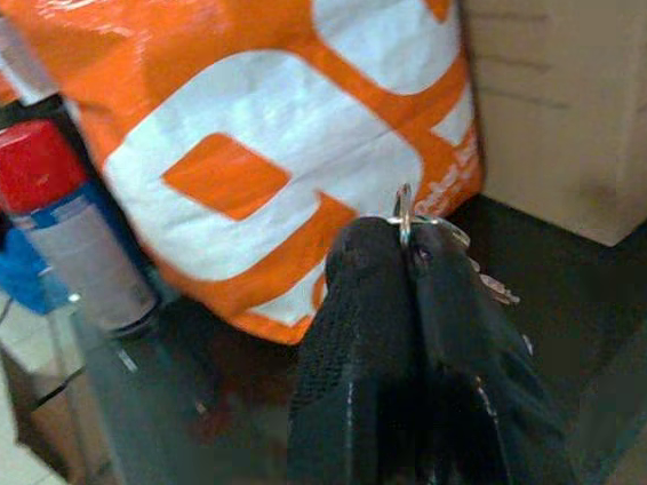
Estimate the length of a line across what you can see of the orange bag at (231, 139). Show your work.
Physical size ≈ 30.8 cm
Endpoints: (87, 139), (476, 139)
Apparent size = 476 - 87 = 389 px
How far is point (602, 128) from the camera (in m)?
0.349
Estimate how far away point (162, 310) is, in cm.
46.5
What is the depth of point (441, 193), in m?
0.414
